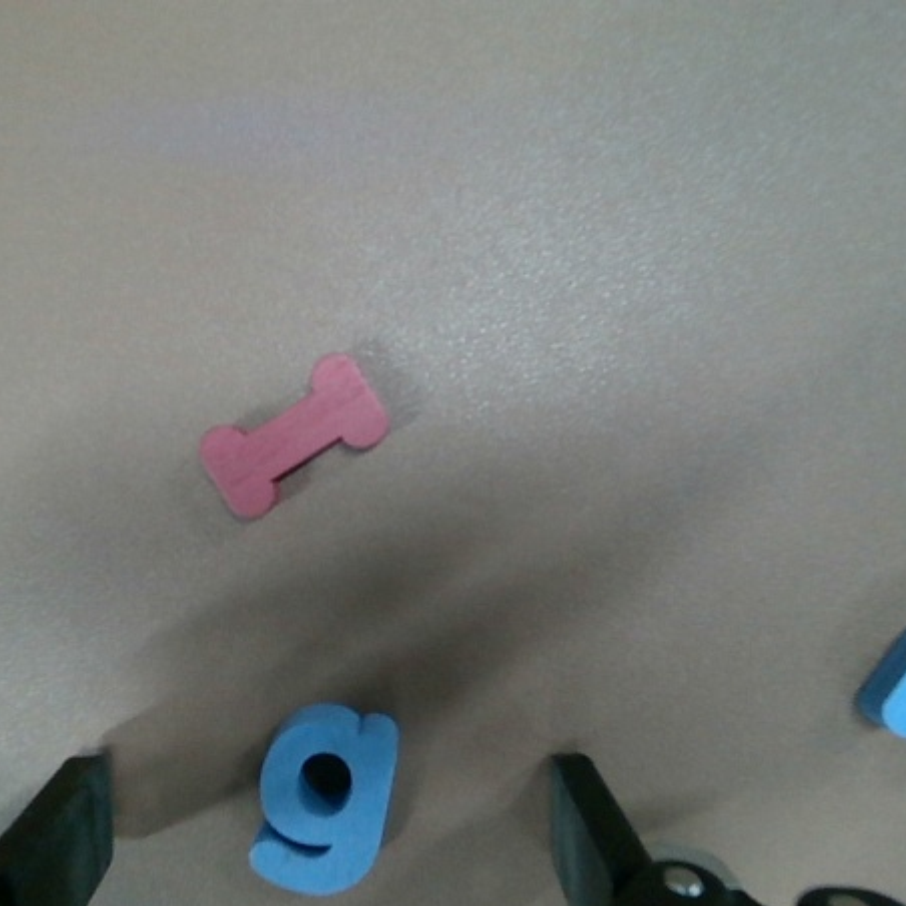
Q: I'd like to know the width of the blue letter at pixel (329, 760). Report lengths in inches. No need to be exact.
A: Approximately 1 in.
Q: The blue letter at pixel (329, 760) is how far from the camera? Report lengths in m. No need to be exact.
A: Approximately 0.15 m.
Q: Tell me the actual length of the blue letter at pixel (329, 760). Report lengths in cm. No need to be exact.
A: Approximately 3 cm.
